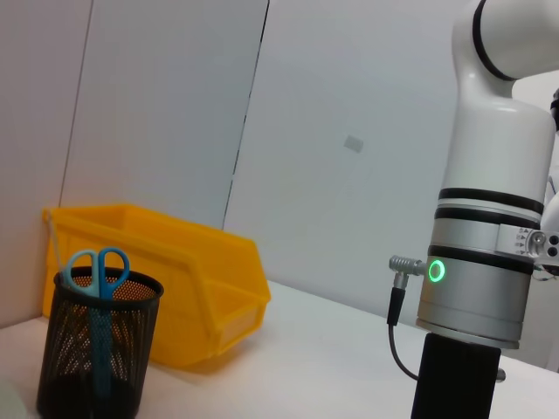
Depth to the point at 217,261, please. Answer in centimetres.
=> 61.9 centimetres.
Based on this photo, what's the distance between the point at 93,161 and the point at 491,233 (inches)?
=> 17.5 inches.
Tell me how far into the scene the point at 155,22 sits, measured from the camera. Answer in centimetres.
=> 64.0 centimetres.
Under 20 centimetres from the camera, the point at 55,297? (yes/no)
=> No.
